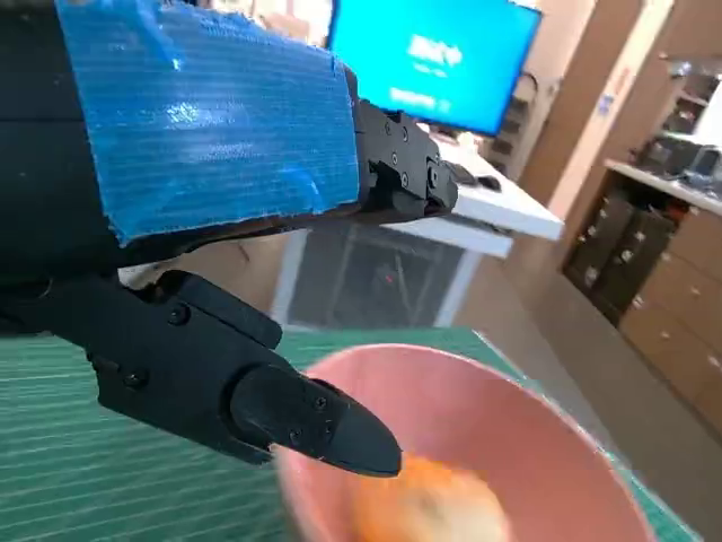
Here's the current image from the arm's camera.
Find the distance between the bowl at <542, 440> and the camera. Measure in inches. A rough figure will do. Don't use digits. twelve inches
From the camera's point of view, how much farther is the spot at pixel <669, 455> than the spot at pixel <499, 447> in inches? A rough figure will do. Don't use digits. fifty-five inches
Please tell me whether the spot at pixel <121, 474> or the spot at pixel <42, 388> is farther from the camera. the spot at pixel <42, 388>
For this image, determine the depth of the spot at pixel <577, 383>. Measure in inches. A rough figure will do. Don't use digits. seventy-nine inches
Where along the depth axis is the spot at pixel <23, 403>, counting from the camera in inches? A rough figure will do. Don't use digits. twelve inches
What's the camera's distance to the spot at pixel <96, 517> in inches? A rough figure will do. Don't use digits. ten inches
